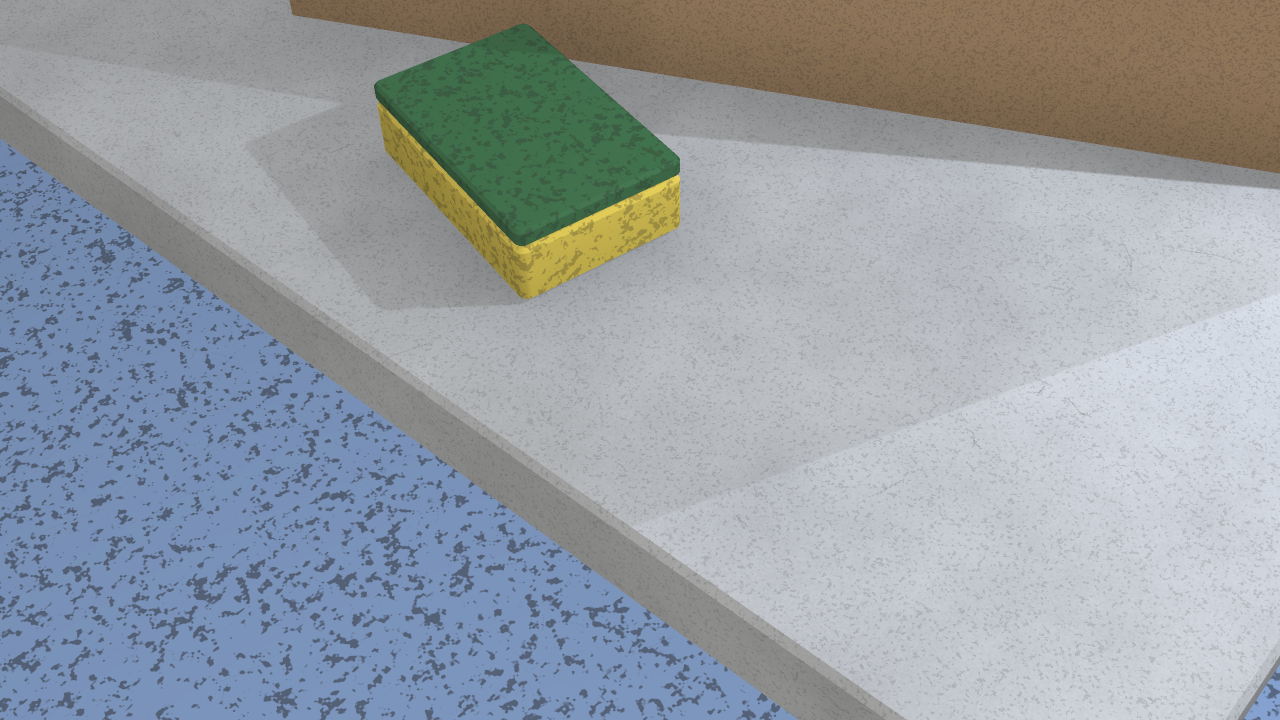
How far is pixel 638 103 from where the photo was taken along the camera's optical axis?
0.48 metres

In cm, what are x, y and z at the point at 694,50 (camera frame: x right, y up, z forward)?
(1.8, 10.2, 48.5)

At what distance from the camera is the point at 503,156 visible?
1.390 feet

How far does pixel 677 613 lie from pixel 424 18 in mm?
241

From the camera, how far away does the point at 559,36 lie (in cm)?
49.6

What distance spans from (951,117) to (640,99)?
0.10 metres

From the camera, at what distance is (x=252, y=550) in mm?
1261

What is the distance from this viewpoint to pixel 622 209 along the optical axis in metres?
0.42

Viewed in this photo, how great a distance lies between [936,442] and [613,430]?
0.08 metres

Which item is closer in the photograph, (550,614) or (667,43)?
(667,43)

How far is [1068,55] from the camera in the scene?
1.467 ft

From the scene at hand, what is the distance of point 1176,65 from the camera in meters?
0.44

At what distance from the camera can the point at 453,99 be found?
0.44 m

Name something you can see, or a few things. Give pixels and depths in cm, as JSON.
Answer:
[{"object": "sponge", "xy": [529, 158], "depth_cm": 42.3}]

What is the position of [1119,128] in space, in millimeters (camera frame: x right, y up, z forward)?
(150, 72, 460)

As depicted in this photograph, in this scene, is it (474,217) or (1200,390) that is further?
(474,217)

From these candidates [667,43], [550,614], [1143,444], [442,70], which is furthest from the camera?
[550,614]

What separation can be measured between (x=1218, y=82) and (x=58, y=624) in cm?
105.5
